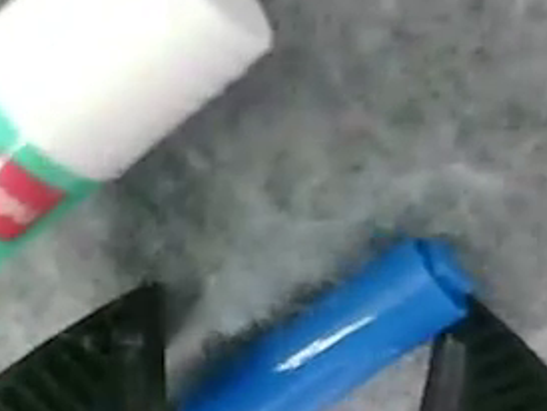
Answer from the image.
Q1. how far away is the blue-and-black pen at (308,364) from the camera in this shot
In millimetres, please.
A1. I'd estimate 115 millimetres.

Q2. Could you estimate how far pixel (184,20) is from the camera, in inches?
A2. About 3.3 inches from the camera.

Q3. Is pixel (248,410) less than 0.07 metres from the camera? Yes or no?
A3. no

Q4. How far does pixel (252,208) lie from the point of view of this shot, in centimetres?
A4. Around 11.1 centimetres.

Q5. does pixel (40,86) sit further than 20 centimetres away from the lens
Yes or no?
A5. no

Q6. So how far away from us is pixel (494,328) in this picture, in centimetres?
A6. Close to 11.4 centimetres.

